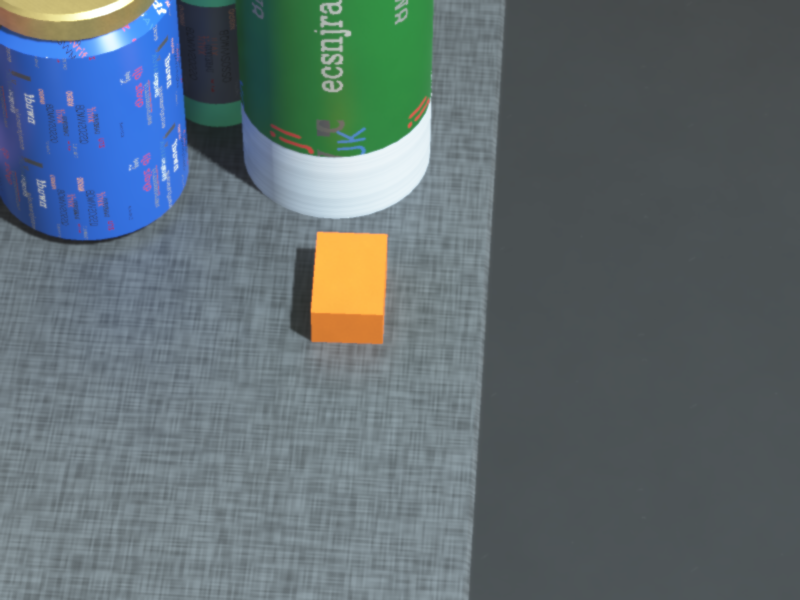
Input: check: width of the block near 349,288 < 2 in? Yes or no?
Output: Yes.
